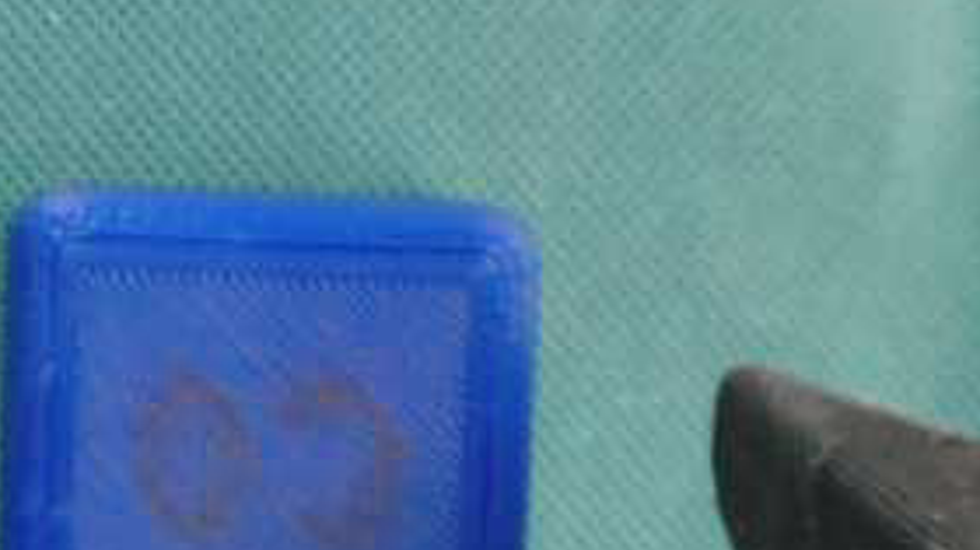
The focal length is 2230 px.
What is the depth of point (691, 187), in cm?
20.4
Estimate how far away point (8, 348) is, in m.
0.164
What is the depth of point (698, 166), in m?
0.204
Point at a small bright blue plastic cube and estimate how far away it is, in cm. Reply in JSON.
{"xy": [267, 390], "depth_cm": 16.2}
